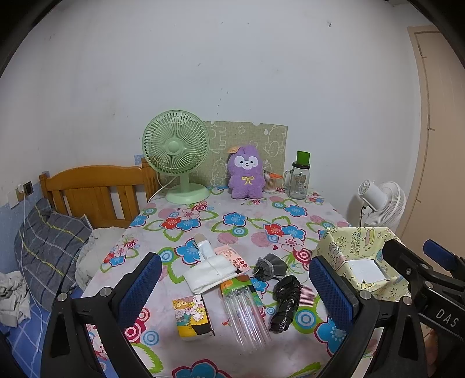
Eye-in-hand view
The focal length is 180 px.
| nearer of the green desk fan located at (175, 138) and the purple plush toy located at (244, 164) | The green desk fan |
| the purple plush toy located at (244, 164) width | 13 centimeters |
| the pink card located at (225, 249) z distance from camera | 39 centimeters |
